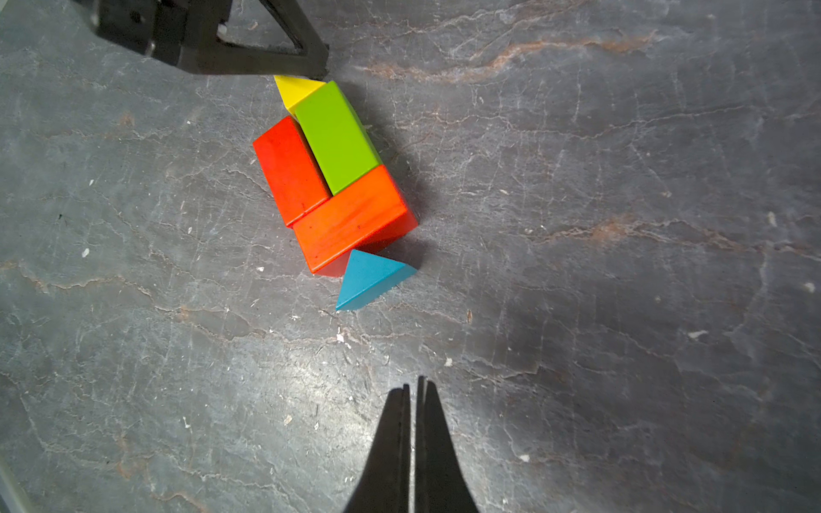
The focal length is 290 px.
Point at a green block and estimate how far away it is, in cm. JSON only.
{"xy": [338, 137], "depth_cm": 16.2}
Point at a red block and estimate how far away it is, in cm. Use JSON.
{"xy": [292, 172], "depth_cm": 16.5}
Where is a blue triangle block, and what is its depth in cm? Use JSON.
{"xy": [374, 273], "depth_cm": 14.2}
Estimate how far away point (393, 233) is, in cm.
16.0
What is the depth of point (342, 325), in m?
0.173
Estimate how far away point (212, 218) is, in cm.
21.1
